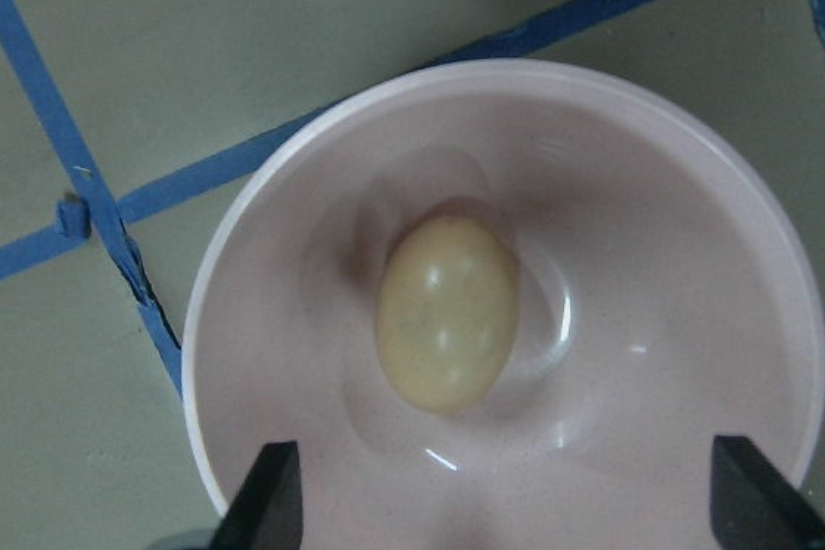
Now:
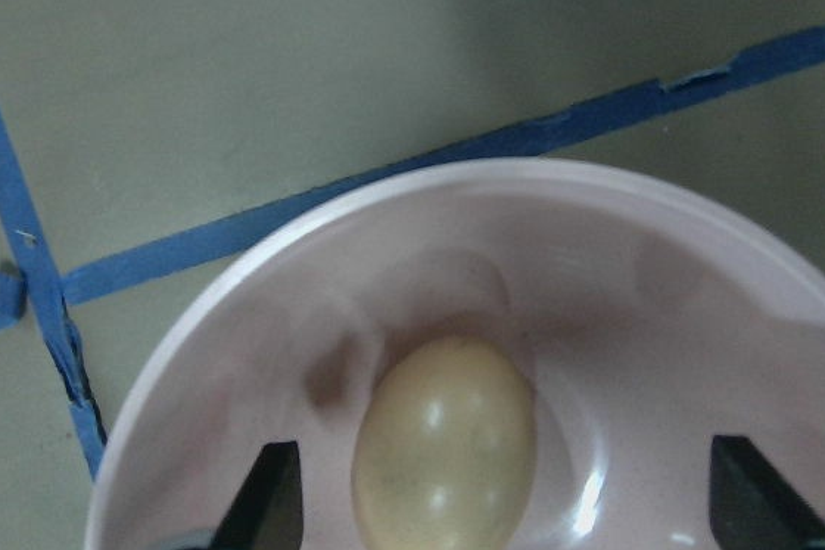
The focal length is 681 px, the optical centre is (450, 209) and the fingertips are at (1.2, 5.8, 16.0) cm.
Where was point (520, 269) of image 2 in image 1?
[495, 158]
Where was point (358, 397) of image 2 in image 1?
[373, 273]
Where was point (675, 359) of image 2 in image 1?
[627, 222]
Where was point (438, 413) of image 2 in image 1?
[436, 274]
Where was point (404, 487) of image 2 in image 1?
[415, 331]
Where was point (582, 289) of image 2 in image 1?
[547, 172]
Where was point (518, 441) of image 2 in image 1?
[502, 292]
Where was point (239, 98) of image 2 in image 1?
[246, 37]
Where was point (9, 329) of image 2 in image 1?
[80, 248]
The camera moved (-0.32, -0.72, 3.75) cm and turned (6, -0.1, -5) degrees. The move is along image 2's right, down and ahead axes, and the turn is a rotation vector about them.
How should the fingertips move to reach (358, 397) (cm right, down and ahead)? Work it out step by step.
In image 1: (373, 273)
Lens distortion: small
Corrected for the turn = (373, 273) rotated by (-6, 0.1, 5) degrees = (365, 339)
Disparity in y = 339 − 397 = -58 px
Pixels from centre = 339 − 209 = 130 px
Depth = (focal length × move down − pixels from centre × move ahead) / disparity = (681 × (-0.72) − 130 × 3.75) / (-58) = (-490.32 − 487.5) / (-58) = -977.82 / (-58) = 16.9 cm
Right of the camera = (x − centre x) × depth / focal length = (358 − 450) × 16.9 / 681 = -2.3 cm
Down from the camera = (y − centre y) × depth / focal length = (397 − 209) × 16.9 / 681 = 4.7 cm
Offset = (right, down, depth) − fingertips = (-2.3, 4.7, 16.9) − (1.2, 5.8, 16.0) = (-3.5, -1.1, 0.9) cm
If I closed now, would that point be between the fingertips? maybe
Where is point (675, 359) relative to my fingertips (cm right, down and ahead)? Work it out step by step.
In image 1: (627, 222)
Lens distortion: small
Corrected for the turn = (627, 222) rotated by (-6, 0.1, 5) degrees = (625, 309)
Disparity in x = 625 − 675 = -50 px
Pixels from centre = 625 − 450 = 175 px
Depth = (focal length × move right − pixels from centre × move ahead) / disparity = (681 × (-0.32) − 175 × 3.75) / (-50) = (-217.92 − 656.25) / (-50) = -874.17 / (-50) = 17.5 cm
Right of the camera = (x − centre x) × depth / focal length = (675 − 450) × 17.5 / 681 = 5.8 cm
Down from the camera = (y − centre y) × depth / focal length = (359 − 209) × 17.5 / 681 = 3.9 cm
Offset = (right, down, depth) − fingertips = (5.8, 3.9, 17.5) − (1.2, 5.8, 16.0) = (4.6, -1.9, 1.5) cm
If I closed now, would that point be between the fingertips? no
